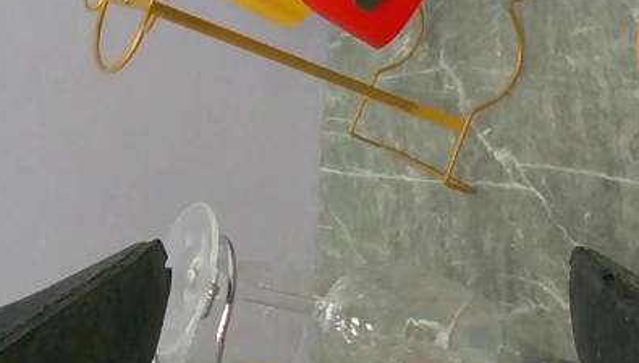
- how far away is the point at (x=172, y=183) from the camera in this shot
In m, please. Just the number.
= 0.734
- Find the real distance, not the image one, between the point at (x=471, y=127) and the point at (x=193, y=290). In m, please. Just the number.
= 0.411
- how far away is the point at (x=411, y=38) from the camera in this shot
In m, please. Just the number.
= 0.762
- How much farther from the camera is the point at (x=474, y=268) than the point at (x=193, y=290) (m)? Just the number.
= 0.304
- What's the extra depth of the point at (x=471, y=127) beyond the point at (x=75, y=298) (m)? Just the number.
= 0.550
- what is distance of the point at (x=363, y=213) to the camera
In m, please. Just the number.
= 0.764
